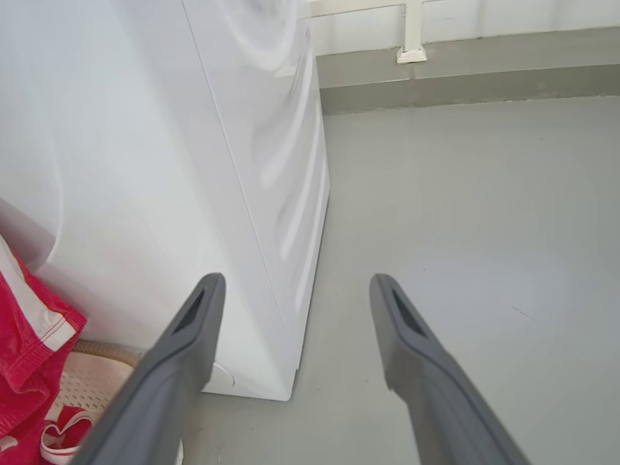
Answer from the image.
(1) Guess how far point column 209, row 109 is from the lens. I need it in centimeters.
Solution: 23.1 cm or so.
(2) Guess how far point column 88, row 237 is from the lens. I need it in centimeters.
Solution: 26.0 cm or so.
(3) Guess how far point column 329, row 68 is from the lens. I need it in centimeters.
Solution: 108.0 cm or so.
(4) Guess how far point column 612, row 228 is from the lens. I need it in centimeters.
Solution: 60.2 cm or so.
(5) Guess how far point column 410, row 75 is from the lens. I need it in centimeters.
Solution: 97.3 cm or so.
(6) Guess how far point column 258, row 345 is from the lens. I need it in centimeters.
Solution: 33.8 cm or so.
